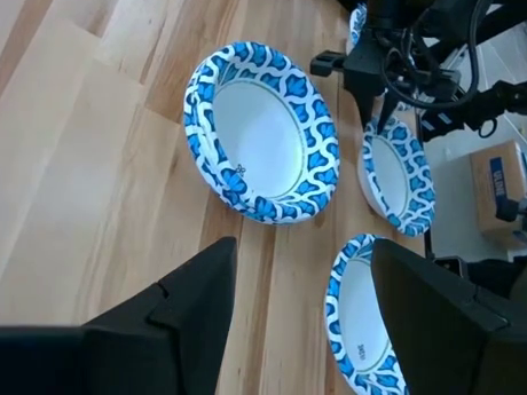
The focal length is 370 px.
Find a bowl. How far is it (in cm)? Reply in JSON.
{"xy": [258, 121], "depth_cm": 42.2}
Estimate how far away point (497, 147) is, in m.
3.348
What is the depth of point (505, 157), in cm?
325.7
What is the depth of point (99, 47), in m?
0.323
